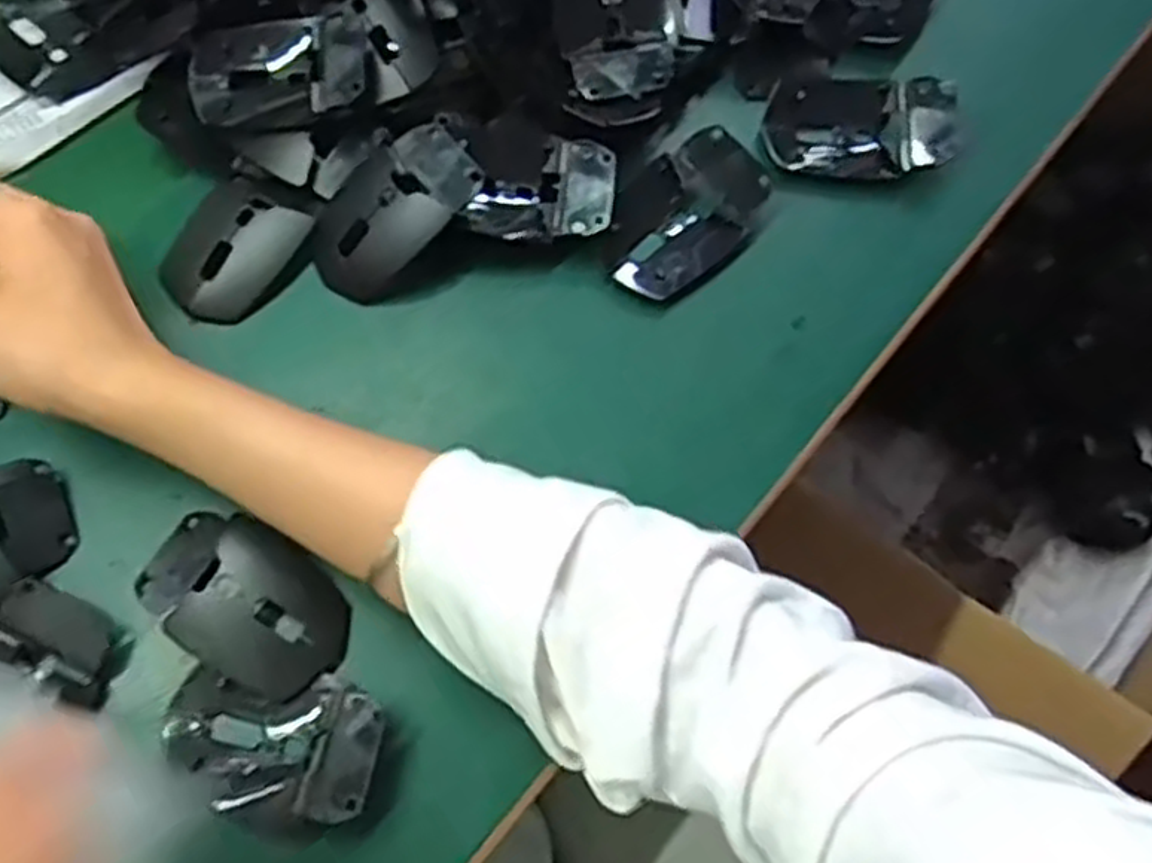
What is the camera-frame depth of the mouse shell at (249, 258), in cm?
44.3
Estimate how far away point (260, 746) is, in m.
0.345
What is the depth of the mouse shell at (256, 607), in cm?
38.2
